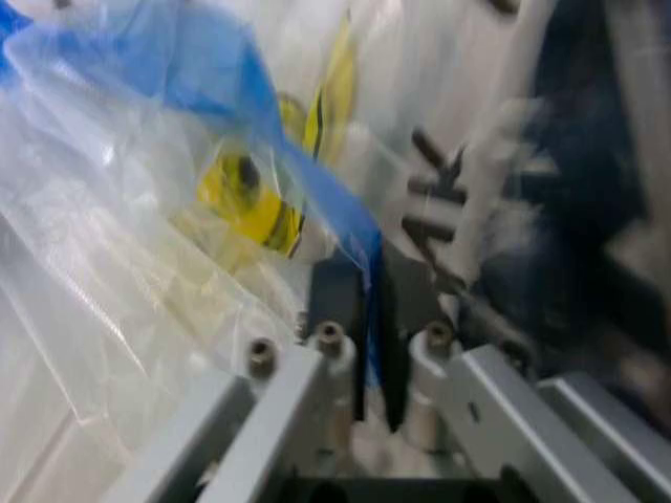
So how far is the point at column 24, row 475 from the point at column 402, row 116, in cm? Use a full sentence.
The estimated distance from the point at column 402, row 116 to the point at column 24, row 475 is 23 centimeters.
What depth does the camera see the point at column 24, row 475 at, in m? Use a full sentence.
The depth of the point at column 24, row 475 is 0.14 meters.
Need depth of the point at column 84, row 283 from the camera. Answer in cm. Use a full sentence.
The distance from the camera to the point at column 84, row 283 is 15 centimeters.
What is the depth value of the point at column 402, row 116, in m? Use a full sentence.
From the lens, the point at column 402, row 116 is about 0.20 meters away.
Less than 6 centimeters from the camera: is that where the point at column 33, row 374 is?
Nope.
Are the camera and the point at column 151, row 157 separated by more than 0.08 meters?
Yep.
